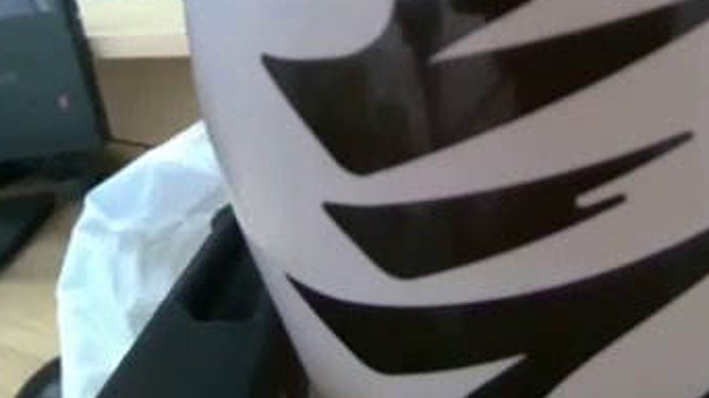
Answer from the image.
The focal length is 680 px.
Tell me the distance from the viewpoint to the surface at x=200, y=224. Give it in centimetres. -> Approx. 40.0 cm
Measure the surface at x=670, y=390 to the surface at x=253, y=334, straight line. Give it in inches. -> Approx. 1.8 in
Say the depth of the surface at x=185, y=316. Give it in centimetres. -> Approx. 8.6 cm
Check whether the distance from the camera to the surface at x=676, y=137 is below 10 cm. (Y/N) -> Y
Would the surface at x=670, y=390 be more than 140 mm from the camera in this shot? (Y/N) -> N
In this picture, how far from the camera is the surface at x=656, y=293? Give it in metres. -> Approx. 0.057 m
